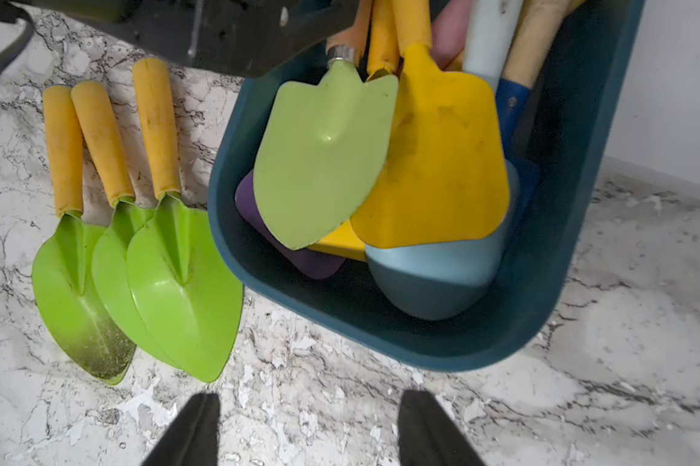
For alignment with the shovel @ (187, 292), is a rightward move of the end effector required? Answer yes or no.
No.
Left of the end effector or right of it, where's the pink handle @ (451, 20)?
Right.
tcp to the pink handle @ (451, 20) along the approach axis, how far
17.7 cm.
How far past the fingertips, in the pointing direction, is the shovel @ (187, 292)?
13.4 cm.
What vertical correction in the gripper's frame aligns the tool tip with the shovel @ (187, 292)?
Down 7.7 cm.
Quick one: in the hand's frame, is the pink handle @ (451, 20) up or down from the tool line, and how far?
Up 6.4 cm.
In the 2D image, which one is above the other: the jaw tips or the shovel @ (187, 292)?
The shovel @ (187, 292).
